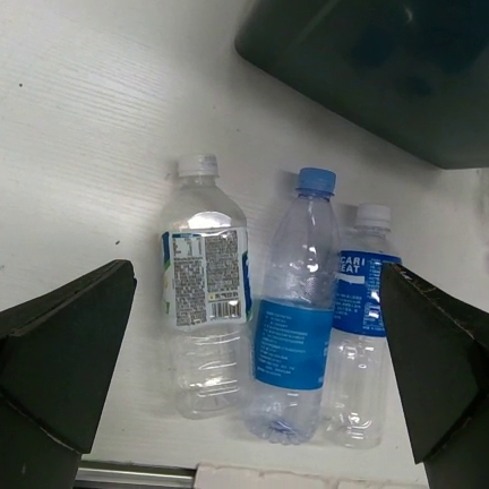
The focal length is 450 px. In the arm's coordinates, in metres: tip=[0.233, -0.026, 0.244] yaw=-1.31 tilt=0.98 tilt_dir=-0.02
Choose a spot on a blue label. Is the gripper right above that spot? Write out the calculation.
Blue label: at (292, 333)
Spot straight below the gripper: (167, 253)
Offset right in the image ≈ 0.097 m
Offset up in the image ≈ -0.064 m
Image right, in the arm's axes = (cos(yaw), sin(yaw)) = (cos(-1.31), sin(-1.31)) = (0.258, -0.966)
Image up, in the arm's axes = (-sin(yaw), cos(yaw)) = (0.966, 0.258)
Move = offset right × image right + offset up × image up = 0.097 × (0.258, -0.966) + (-0.064) × (0.966, 0.258) = (-0.037, -0.110) m
Goal = tip + move = (0.233, -0.026) + (-0.037, -0.110) = (0.196, -0.136) m
Length of the move = √((-0.037)² + (-0.110)²) = 0.116 m
Lined up (within 0.02 m)? 0.116 ≥ 0.02, so no
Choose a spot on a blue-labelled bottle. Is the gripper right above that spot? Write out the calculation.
Blue-labelled bottle: at (358, 370)
Spot straight below the gripper: (167, 253)
Offset right in the image ≈ 0.163 m
Offset up in the image ≈ -0.103 m
Image right, in the arm's axes = (cos(yaw), sin(yaw)) = (cos(-1.31), sin(-1.31)) = (0.258, -0.966)
Image up, in the arm's axes = (-sin(yaw), cos(yaw)) = (0.966, 0.258)
Move = offset right × image right + offset up × image up = 0.163 × (0.258, -0.966) + (-0.103) × (0.966, 0.258) = (-0.057, -0.184) m
Goal = tip + move = (0.233, -0.026) + (-0.057, -0.184) = (0.176, -0.210) m
Length of the move = √((-0.057)² + (-0.184)²) = 0.193 m
Lined up (within 0.02 m)? 0.193 ≥ 0.02, so no
